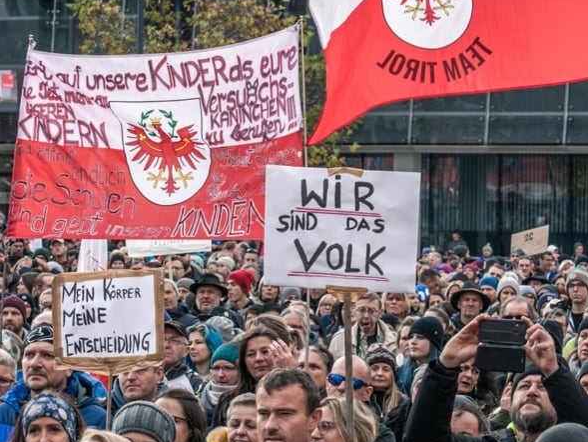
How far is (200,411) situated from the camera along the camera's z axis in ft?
27.1

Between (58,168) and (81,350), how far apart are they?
304 centimetres

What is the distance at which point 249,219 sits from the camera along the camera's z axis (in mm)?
11805

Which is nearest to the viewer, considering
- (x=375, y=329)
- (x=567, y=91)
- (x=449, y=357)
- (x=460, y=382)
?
(x=449, y=357)

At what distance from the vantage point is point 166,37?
111ft

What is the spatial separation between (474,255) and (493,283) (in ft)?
74.0

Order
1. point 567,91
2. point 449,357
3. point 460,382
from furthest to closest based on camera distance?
point 567,91 → point 460,382 → point 449,357

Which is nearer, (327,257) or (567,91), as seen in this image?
(327,257)

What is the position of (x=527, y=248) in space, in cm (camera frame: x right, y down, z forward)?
(318, 37, 2425)

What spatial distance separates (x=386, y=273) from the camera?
8.44 m

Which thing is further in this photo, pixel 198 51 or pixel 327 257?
pixel 198 51

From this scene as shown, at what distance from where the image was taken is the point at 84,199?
12.0m

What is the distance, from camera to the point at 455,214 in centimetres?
4275

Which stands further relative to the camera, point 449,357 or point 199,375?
point 199,375

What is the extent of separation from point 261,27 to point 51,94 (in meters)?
20.2

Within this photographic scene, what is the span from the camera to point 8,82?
42476mm

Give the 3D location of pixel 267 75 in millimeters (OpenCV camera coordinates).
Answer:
(-181, -976, 11986)

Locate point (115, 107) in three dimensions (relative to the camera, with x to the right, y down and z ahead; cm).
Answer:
(-122, -77, 1217)

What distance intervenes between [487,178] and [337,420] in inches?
1360

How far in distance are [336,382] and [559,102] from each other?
1200 inches

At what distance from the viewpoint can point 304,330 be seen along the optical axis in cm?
1274

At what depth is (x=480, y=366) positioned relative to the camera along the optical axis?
7241 millimetres

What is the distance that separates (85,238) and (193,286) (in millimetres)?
5894
